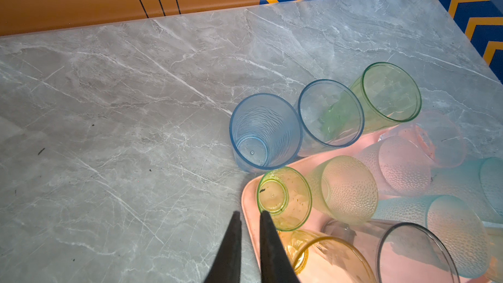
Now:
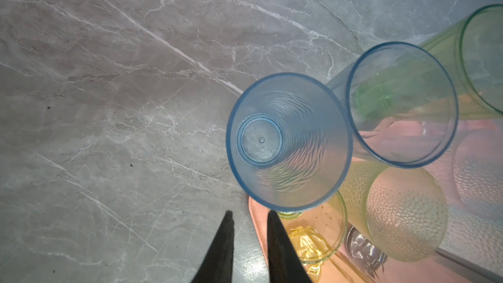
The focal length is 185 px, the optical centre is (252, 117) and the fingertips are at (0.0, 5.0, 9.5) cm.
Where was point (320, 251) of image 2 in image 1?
[295, 229]
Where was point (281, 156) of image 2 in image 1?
[267, 164]
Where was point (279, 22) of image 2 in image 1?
[265, 71]
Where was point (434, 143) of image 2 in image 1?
[353, 136]
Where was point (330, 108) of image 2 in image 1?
[290, 115]
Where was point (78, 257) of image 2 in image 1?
[97, 247]
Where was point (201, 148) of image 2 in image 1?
[205, 158]
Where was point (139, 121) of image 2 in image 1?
[160, 136]
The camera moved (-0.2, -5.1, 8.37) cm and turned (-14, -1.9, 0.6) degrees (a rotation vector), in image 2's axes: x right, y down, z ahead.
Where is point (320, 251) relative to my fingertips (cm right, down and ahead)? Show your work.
Match in image 1: (295, 229)
Lens distortion: small
Corrected for the turn = (295, 229) rotated by (14, 1.9, -0.6) degrees = (298, 174)
Parallax in y = 174 - 251 = -77 px
Pixels from centre = 174 - 117 = 57 px
Depth = (focal length * move down - pixels from centre * move ahead) / parallax = (185 * (-5.1) - 57 * 8.37) / (-77) = (-943.5 - 477.09) / (-77) = -1420.59 / (-77) = 18.4 cm
Right of the camera ~ 6.9 cm
Down from the camera ~ 12.5 cm
From the fingertips = (right, down, depth) - fingertips = (6.9, 12.5, 18.4) - (0.0, 5.0, 9.5) = (6.9, 7.5, 8.9) cm
Is that point where the fingertips would close? no
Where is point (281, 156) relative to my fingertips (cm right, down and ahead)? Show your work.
Match in image 1: (267, 164)
Lens distortion: small
Corrected for the turn = (267, 164) rotated by (14, 1.9, -0.6) degrees = (273, 118)
Parallax in y = 118 - 156 = -38 px
Pixels from centre = 118 - 117 = 1 px
Depth = (focal length * move down - pixels from centre * move ahead) / parallax = (185 * (-5.1) - 1 * 8.37) / (-38) = (-943.5 - 8.37) / (-38) = -951.87 / (-38) = 25.0 cm
Right of the camera ~ 3.9 cm
Down from the camera ~ 5.0 cm
From the fingertips = (right, down, depth) - fingertips = (3.9, 5.0, 25.0) - (0.0, 5.0, 9.5) = (3.9, 0.0, 15.5) cm
Is that point where the fingertips would close? no
